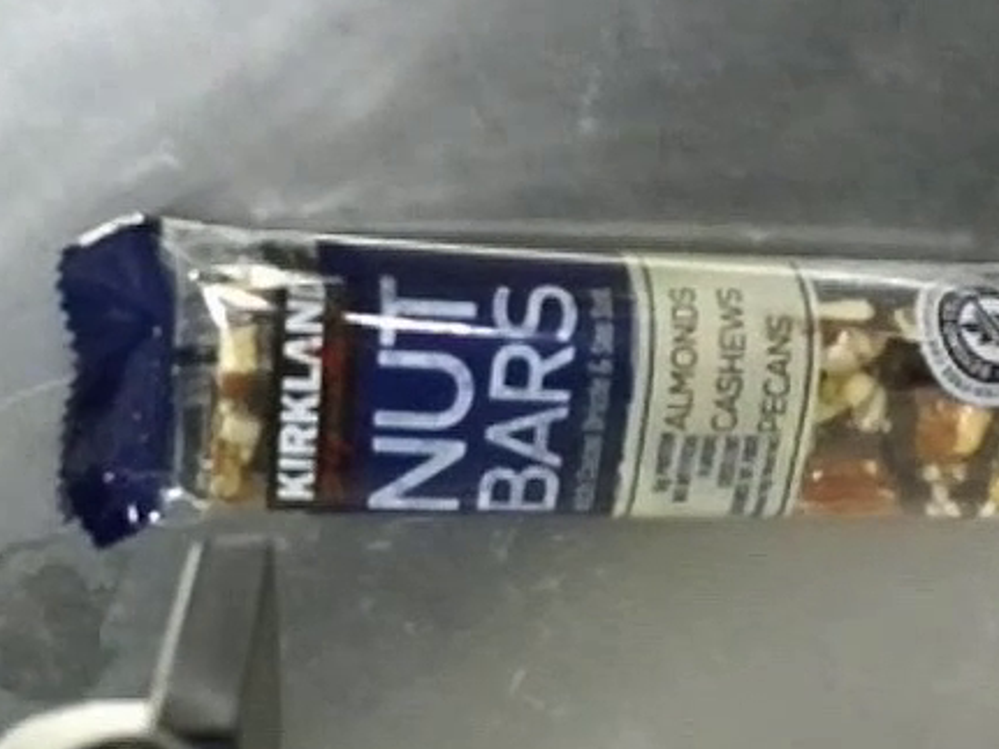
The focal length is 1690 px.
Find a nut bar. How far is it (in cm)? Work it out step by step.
Position in the image: (318, 372)
Edge pixels: (692, 515), (694, 253)
Apparent span = sqrt((694 - 692)^2 + (515 - 253)^2) = 262 px
True span ≈ 3.4 cm
Distance from the camera = focal length * true span / apparent span = 1690 * 3.4 / 262 = 21.9 cm
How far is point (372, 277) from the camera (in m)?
0.210
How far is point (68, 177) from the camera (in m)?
0.218
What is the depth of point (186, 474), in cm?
21.8
